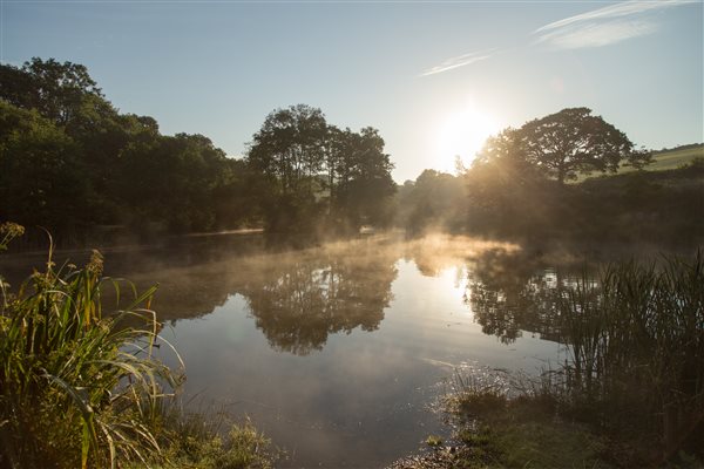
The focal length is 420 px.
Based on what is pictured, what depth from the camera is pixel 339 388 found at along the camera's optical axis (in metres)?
8.52

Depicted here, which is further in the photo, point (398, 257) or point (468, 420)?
point (398, 257)

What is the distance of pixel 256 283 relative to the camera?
67.7 feet

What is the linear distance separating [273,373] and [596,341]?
6370mm

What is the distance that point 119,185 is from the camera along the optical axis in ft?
125

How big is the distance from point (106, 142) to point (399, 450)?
50.3 metres

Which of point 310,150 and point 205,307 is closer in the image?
point 205,307

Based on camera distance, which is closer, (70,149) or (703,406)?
(703,406)

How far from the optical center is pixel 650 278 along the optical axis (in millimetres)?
6508

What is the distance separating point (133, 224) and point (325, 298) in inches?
1081

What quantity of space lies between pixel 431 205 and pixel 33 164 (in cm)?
5423

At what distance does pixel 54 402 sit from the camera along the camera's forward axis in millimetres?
3213

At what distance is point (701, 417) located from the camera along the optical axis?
16.9 ft

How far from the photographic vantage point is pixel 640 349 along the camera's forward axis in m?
6.20

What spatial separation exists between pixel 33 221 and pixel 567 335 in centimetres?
3218

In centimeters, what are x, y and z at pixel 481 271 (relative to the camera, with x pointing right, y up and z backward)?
(740, -211, -2402)

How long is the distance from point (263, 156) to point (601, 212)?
124ft

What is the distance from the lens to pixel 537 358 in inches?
398

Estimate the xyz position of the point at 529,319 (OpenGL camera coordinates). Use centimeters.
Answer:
(570, -273, -1348)

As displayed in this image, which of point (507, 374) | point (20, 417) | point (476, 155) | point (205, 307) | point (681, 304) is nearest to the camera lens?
point (20, 417)

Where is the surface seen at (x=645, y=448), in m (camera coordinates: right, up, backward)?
(3.88, -2.82, -5.55)

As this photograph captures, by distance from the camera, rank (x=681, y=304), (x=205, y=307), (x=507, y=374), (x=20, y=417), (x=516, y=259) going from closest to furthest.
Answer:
(x=20, y=417)
(x=681, y=304)
(x=507, y=374)
(x=205, y=307)
(x=516, y=259)

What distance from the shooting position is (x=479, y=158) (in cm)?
4841
